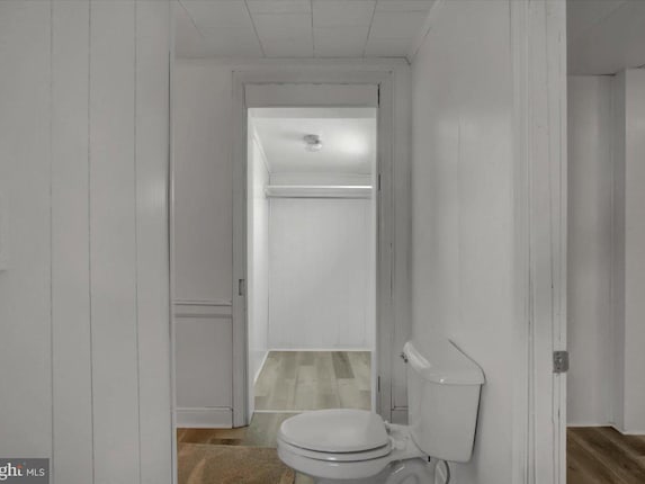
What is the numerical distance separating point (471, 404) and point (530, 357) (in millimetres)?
419

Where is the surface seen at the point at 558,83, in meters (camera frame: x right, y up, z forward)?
(0.66, 0.44, 1.40)

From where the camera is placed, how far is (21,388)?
84cm

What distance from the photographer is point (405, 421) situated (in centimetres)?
326

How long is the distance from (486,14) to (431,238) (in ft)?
3.75

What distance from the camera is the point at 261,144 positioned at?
188 inches

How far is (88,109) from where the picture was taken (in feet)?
3.49

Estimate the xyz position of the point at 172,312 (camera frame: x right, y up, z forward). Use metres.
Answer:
(-0.49, -0.23, 1.64)

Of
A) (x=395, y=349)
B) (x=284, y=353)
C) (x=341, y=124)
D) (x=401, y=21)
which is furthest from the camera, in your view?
(x=284, y=353)

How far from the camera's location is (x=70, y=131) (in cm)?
99

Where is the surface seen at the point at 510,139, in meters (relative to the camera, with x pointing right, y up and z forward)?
(0.56, 0.31, 1.48)

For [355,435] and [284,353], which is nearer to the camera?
[355,435]

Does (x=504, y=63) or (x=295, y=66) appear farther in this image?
(x=295, y=66)

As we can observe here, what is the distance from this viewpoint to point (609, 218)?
122 inches

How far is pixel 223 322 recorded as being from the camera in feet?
10.6

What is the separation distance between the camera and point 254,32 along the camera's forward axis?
282cm

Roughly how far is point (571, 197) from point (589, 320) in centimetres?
77

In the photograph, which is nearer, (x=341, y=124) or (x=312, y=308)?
(x=341, y=124)

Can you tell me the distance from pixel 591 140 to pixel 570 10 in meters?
1.06

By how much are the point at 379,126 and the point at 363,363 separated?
2.46 metres

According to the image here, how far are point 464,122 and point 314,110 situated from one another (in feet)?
5.16

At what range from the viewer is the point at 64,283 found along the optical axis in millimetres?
968

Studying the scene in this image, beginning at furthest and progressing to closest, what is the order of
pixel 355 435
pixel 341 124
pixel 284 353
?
pixel 284 353
pixel 341 124
pixel 355 435
